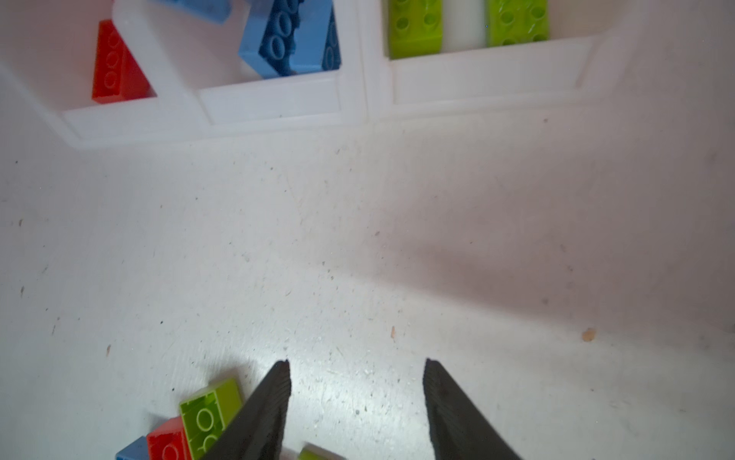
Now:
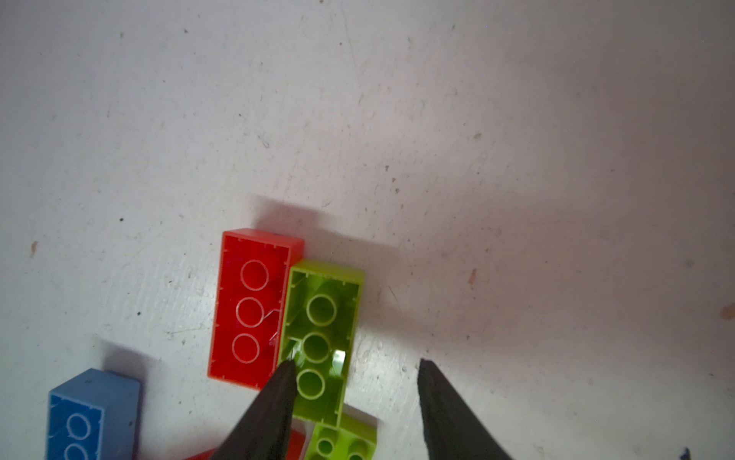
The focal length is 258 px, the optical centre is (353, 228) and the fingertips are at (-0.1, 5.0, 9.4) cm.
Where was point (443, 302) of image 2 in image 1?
[376, 354]
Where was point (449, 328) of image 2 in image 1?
[384, 374]
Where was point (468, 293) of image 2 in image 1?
[392, 345]
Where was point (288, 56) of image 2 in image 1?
[255, 203]
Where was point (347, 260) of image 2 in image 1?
[306, 330]
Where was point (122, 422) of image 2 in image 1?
out of view
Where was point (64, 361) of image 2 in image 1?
[124, 433]
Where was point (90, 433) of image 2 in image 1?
out of view
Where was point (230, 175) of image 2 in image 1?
[226, 282]
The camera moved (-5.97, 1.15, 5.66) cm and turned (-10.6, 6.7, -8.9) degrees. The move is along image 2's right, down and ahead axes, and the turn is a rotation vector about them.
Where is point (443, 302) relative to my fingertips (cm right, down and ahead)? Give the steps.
Match in image 1: (376, 354)
Lens distortion: small
Corrected for the turn = (376, 354) rotated by (10.6, -6.7, 8.9) degrees = (330, 299)
Disparity in x = 330 - 443 = -113 px
Pixels from centre = 330 - 353 = -23 px
Depth = (focal length * move right - pixels from centre * move ahead) / disparity = (258 * (-5.97) - (-23) * 5.66) / (-113) = (-1540.26 - (-130.18)) / (-113) = -1410.08 / (-113) = 12.5 cm
Right of the camera ≈ 4.4 cm
Down from the camera ≈ 3.4 cm
Offset = (right, down, depth) - fingertips = (4.4, 3.4, 12.5) - (-0.1, 5.0, 9.4) = (4.5, -1.6, 3.1) cm
Between the fingers? no
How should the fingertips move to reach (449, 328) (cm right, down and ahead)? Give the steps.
Match in image 1: (384, 374)
Lens distortion: small
Corrected for the turn = (384, 374) rotated by (10.6, -6.7, 8.9) degrees = (335, 317)
Disparity in x = 335 - 449 = -114 px
Pixels from centre = 335 - 353 = -18 px
Depth = (focal length * move right - pixels from centre * move ahead) / disparity = (258 * (-5.97) - (-18) * 5.66) / (-114) = (-1540.26 - (-101.88)) / (-114) = -1438.38 / (-114) = 12.6 cm
Right of the camera ≈ 4.7 cm
Down from the camera ≈ 4.6 cm
Offset = (right, down, depth) - fingertips = (4.7, 4.6, 12.6) - (-0.1, 5.0, 9.4) = (4.8, -0.4, 3.2) cm
Between the fingers? no
